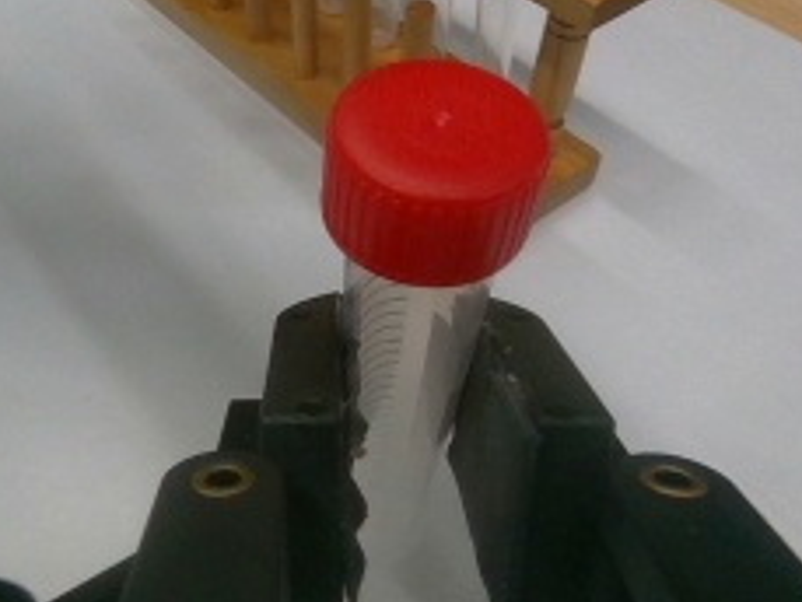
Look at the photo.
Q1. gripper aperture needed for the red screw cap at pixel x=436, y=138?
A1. approximately 1.6 cm

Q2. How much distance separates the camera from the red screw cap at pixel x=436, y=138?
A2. approximately 5.6 cm

